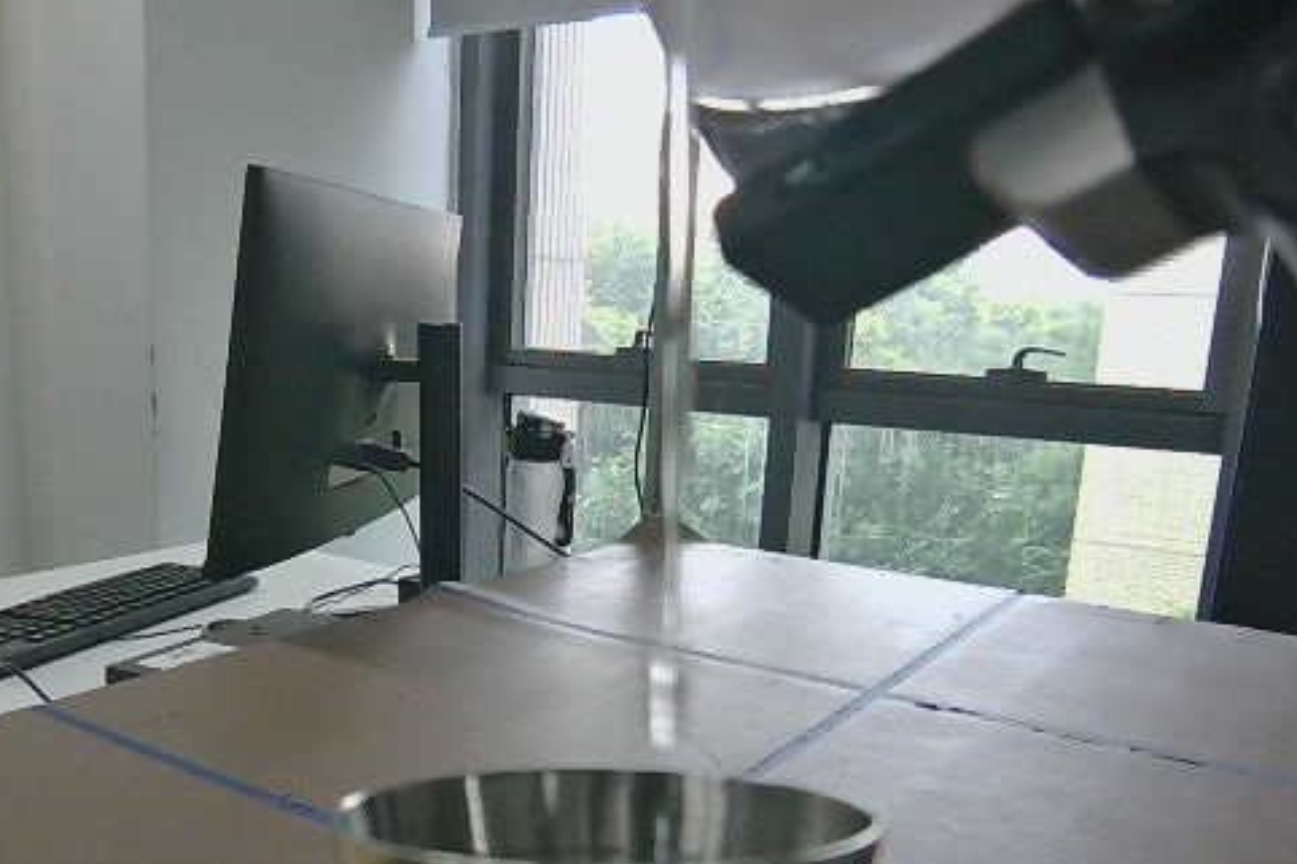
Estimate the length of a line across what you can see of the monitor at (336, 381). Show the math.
Physical size: about 31.3 cm
Opposite edges: (319, 544), (356, 191)
Apparent size = sqrt((356 - 319)^2 + (544 - 191)^2) = 355 px
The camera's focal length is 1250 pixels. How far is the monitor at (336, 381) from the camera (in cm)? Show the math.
Depth = focal length * physical size / apparent size = 1250 * 31.3 / 355 = 110.2 cm
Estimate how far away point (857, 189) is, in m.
0.12
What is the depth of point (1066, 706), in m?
0.86
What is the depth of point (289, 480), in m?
1.06
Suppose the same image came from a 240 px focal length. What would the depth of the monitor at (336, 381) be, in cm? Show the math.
Depth = focal length * physical size / apparent size = 240 * 31.3 / 355 = 21.2 cm
